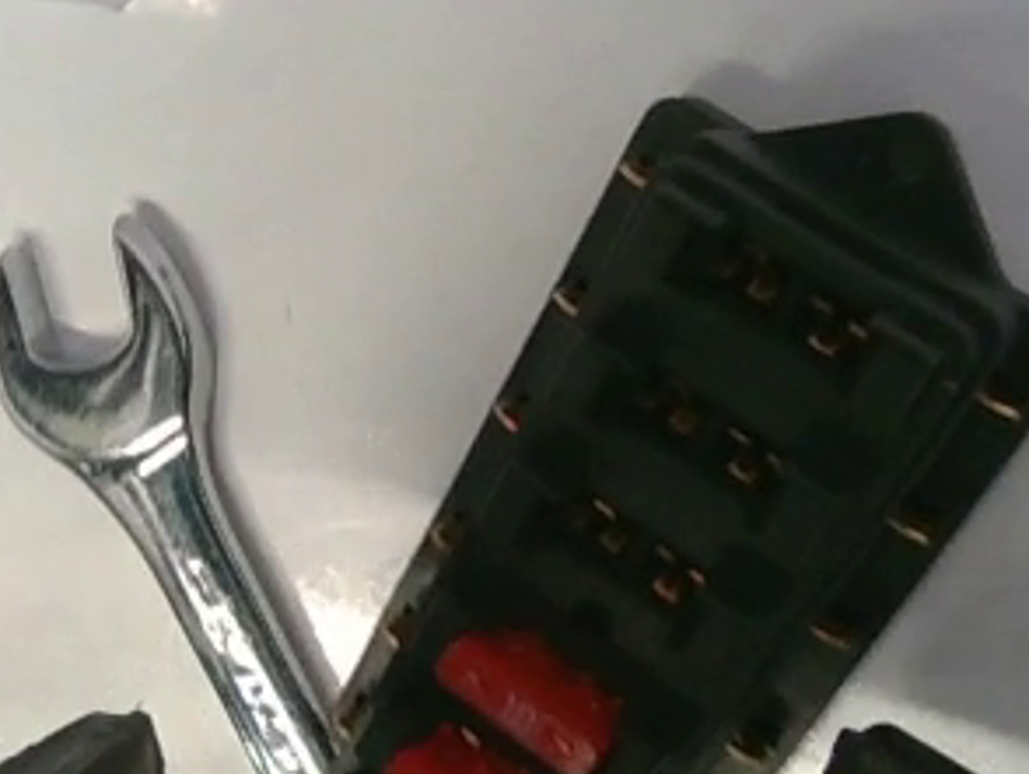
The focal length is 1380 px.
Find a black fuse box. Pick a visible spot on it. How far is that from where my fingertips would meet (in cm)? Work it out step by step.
Where the fingertips would meet: at (465, 750), depth ≈ 14.9 cm
Black fuse box: at (782, 365), depth ≈ 13.2 cm
Forward = object depth - fingertip depth = 13.2 - 14.9 = -1.7 cm
Right of the fingertips ≈ 3.1 cm
Down from the fingertips ≈ -3.9 cm
Total distance = √(forward² + right² + down²) = √((-1.7)² + 3.1² + (-3.9)²) = 5.3 cm
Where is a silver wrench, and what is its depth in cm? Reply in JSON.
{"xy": [124, 425], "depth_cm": 19.2}
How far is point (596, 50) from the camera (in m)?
0.156
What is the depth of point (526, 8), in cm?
15.7
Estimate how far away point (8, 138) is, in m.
0.191
